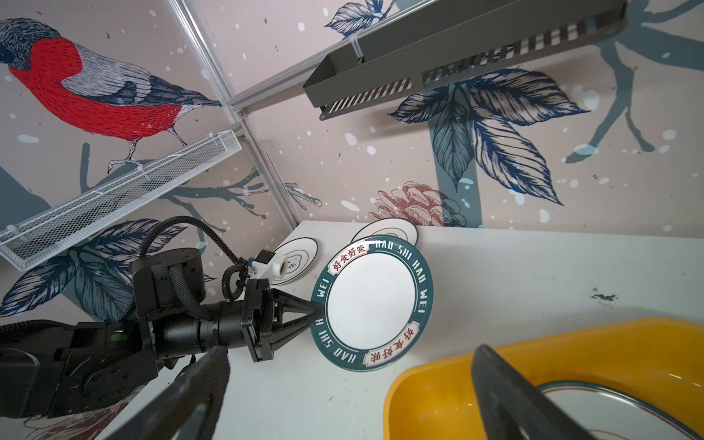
Input: how much do we shift the wrist sideways to center the fingers on the rim-lettered plate seen at [372, 289]
Output: right 3.0 cm
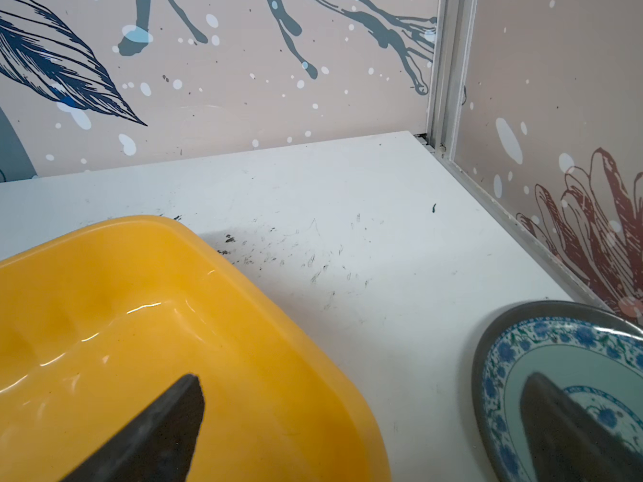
Input: how much do we shift the wrist sideways to center the fingers on the yellow plastic bin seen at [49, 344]
Output: left 20.2 cm
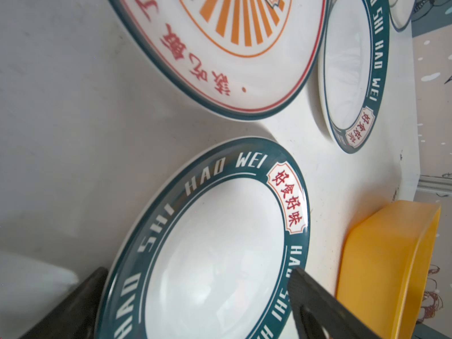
Input: how much do we shift the wrist sideways to center the fingers on the lettered plate seen at [214, 247]
Output: right 1.2 cm
